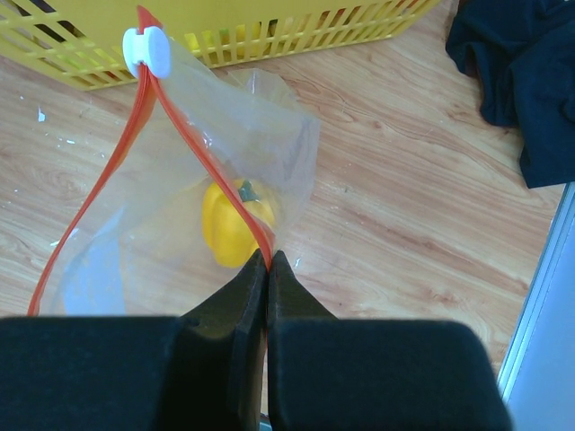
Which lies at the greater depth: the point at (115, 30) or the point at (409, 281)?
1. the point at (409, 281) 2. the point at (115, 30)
1
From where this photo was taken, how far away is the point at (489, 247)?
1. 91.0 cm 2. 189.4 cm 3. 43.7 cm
3
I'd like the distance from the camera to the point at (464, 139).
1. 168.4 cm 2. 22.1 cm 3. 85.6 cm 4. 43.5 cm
4
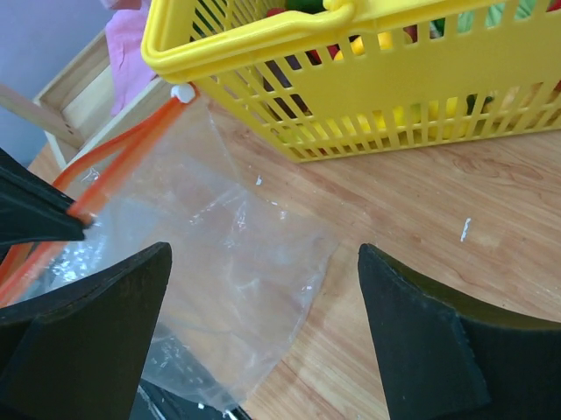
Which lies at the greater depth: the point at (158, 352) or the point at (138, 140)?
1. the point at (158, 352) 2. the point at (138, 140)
1
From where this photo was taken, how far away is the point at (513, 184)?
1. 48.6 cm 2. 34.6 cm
2
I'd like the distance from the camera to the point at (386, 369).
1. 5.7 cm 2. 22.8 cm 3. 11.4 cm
3
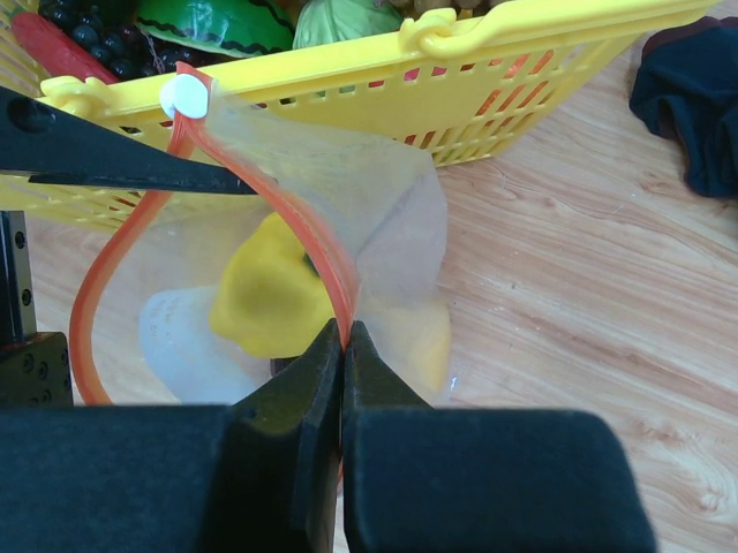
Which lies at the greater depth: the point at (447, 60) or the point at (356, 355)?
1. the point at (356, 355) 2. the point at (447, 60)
2
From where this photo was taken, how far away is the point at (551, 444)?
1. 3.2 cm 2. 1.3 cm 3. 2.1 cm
1
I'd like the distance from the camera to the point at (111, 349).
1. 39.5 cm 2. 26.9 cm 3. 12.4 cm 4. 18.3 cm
1
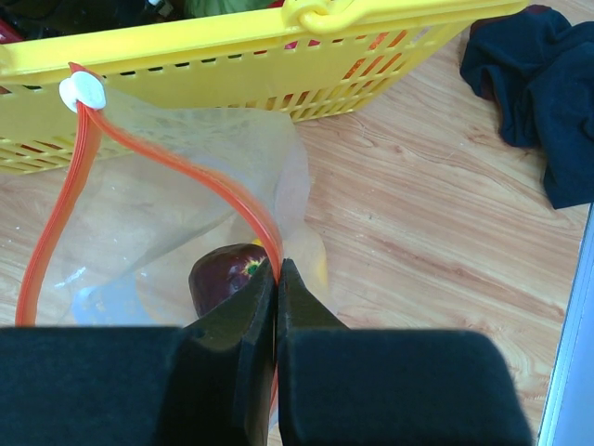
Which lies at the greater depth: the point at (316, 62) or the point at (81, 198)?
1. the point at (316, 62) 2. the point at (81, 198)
2
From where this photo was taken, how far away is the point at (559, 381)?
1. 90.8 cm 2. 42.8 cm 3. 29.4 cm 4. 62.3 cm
2
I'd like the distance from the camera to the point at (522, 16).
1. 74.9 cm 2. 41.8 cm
2
